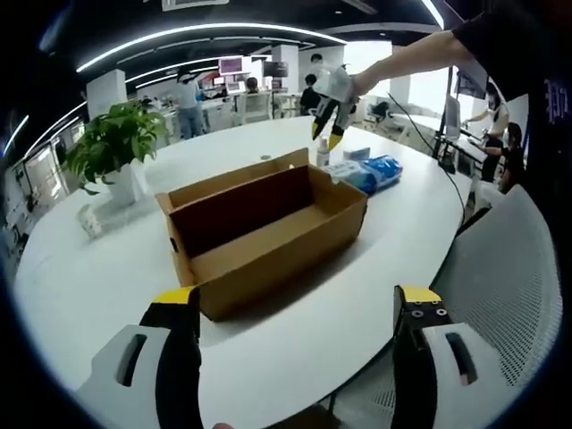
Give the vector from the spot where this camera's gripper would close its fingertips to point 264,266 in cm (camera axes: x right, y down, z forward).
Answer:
(-3.3, 2.0, 9.0)

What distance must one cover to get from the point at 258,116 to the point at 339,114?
261.7cm

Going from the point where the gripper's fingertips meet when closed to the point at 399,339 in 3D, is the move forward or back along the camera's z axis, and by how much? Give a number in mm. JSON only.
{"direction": "back", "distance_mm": 57}

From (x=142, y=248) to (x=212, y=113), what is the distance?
3.05 m

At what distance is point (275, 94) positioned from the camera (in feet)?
11.54

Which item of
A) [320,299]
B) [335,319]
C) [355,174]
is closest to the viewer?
[335,319]

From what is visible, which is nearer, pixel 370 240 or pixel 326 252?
pixel 326 252

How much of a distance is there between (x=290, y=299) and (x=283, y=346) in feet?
0.23

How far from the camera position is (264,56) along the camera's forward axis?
17.492ft

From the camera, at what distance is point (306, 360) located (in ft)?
0.57

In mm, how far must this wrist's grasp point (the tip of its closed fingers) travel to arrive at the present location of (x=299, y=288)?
155

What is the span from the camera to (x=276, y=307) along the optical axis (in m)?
0.24

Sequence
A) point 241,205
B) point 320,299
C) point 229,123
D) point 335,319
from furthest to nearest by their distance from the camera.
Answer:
point 229,123
point 241,205
point 320,299
point 335,319

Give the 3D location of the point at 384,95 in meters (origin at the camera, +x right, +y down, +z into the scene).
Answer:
(2.480, -3.074, 4.112)

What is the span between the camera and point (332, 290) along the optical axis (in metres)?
0.26

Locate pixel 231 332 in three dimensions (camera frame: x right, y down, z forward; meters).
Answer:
(-0.083, 0.166, 0.202)

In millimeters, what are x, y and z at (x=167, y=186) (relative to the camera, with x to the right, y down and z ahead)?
(-400, -66, 500)

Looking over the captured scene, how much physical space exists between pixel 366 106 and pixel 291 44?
11.396 feet

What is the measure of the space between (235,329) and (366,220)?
0.32 meters

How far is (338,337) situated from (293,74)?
684.6cm

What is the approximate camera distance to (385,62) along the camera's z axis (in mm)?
285

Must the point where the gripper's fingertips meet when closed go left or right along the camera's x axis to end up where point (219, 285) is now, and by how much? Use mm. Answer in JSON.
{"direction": "left", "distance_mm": 81}

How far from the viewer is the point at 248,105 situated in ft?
7.96

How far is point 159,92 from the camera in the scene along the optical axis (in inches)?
164.23

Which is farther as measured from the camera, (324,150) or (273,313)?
(324,150)

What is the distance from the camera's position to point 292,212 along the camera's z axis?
40.0cm

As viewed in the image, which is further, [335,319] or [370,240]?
[370,240]
